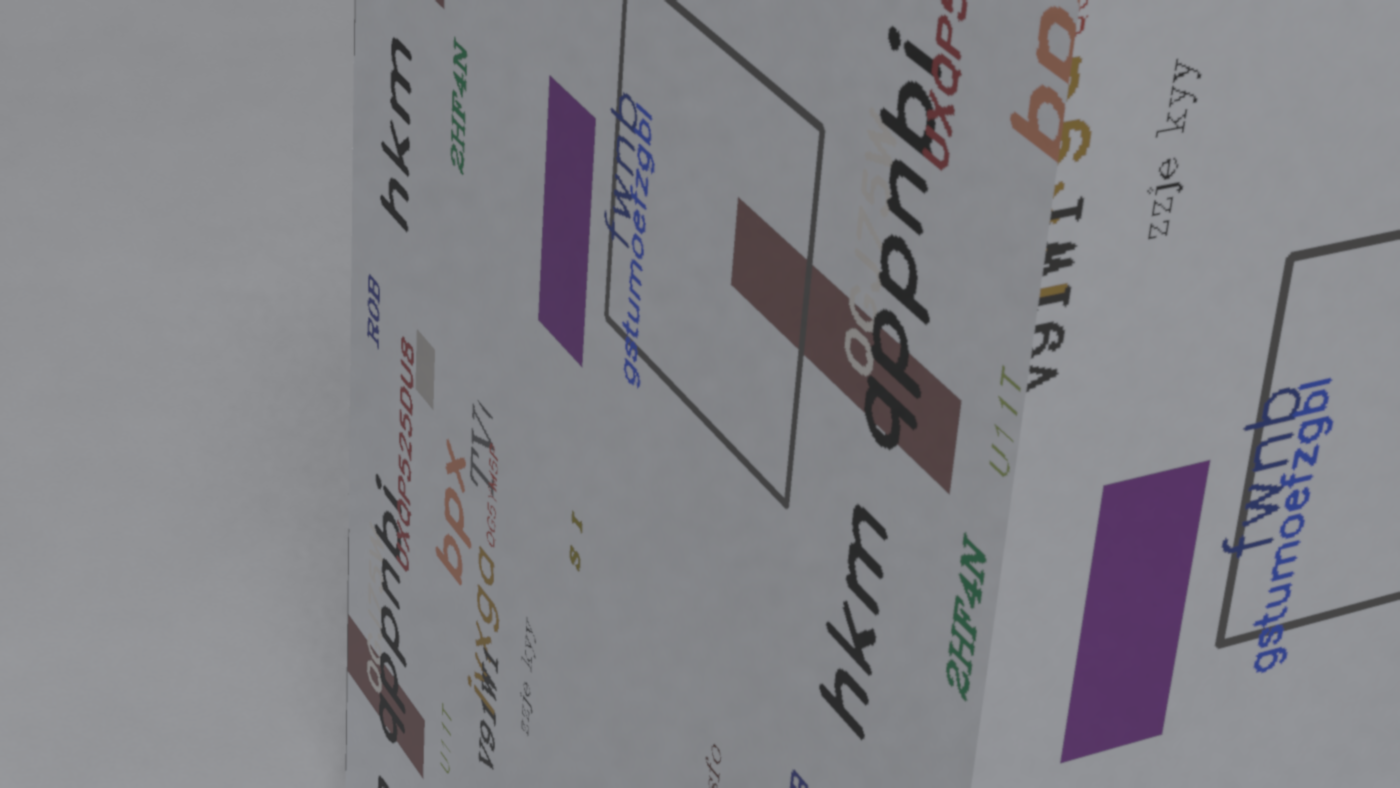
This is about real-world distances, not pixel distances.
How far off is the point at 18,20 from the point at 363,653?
1.034 ft

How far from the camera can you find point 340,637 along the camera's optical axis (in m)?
0.523

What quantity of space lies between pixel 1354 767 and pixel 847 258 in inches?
3.11

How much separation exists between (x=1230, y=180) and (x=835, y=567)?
6.3 centimetres

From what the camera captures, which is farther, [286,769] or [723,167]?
[286,769]

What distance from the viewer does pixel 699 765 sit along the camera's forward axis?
35.6 cm

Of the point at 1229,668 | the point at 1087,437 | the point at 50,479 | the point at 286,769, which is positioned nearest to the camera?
the point at 1087,437

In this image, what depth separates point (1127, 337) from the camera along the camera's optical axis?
0.281 metres

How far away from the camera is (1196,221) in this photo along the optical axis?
27.8 centimetres

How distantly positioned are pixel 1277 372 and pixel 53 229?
39.3 centimetres

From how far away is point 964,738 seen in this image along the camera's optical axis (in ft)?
0.985

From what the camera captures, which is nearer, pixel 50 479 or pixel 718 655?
pixel 718 655

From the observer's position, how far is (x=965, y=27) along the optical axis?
276 mm

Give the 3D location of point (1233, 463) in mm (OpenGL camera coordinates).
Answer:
(50, -7, -296)

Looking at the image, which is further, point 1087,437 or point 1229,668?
point 1229,668

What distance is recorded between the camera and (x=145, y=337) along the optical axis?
1.979ft

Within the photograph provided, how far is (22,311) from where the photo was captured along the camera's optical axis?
60.9 cm

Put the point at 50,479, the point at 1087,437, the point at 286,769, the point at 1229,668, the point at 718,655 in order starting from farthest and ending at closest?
the point at 50,479 → the point at 286,769 → the point at 718,655 → the point at 1229,668 → the point at 1087,437

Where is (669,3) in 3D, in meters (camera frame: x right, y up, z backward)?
(-0.003, 0.041, -0.327)

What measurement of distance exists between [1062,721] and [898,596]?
20 mm

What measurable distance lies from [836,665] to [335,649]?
0.697 feet

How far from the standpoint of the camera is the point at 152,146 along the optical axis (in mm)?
673

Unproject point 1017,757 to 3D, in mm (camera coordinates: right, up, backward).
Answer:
(30, -35, -302)
